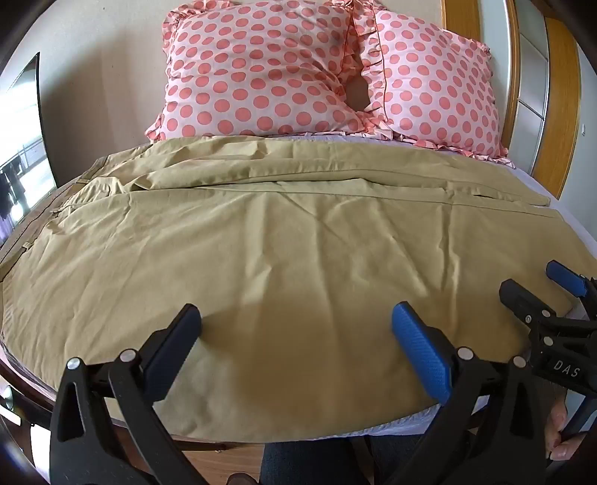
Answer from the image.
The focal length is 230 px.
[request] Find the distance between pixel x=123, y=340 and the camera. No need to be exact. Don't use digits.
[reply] Nine centimetres
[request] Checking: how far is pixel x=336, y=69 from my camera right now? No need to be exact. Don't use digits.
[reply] Forty-one centimetres
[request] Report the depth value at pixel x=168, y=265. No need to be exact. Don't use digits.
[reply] Fourteen centimetres
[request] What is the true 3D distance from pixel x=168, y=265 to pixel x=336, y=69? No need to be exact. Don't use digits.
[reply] Fifty-two centimetres
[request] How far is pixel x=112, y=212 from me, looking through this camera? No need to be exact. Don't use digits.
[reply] Eighteen centimetres
